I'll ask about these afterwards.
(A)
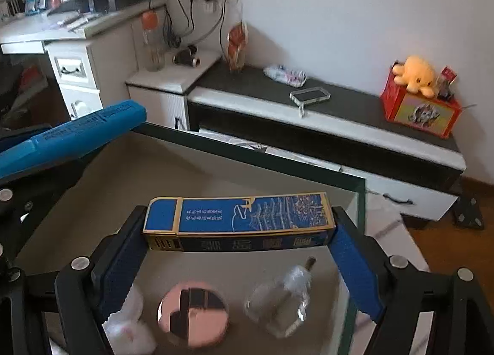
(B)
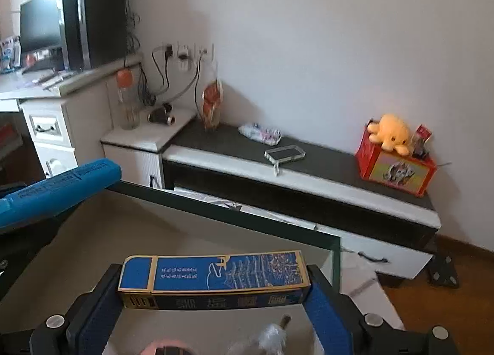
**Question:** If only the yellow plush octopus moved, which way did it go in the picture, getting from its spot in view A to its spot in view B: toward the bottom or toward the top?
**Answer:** toward the bottom

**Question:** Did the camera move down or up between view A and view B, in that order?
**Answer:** up

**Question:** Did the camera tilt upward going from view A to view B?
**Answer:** yes

